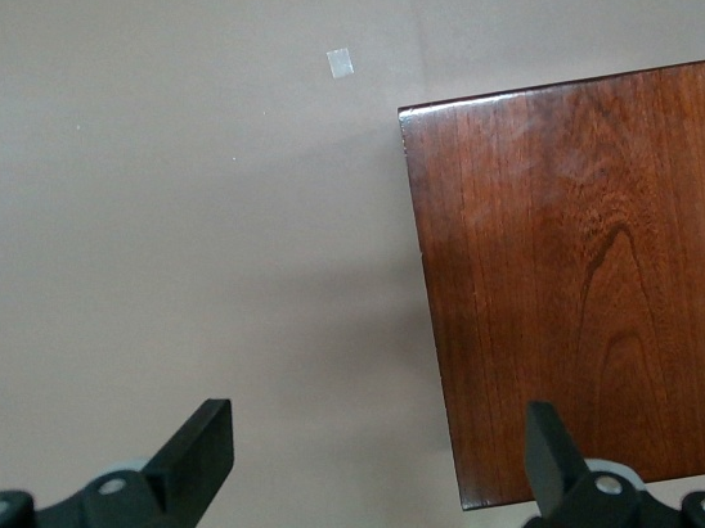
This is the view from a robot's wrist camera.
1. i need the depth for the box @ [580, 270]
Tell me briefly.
Depth: 39.1 cm.
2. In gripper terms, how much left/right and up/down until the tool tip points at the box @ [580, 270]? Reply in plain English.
Needs 14.2 cm right and 0.7 cm up to point at the box @ [580, 270].
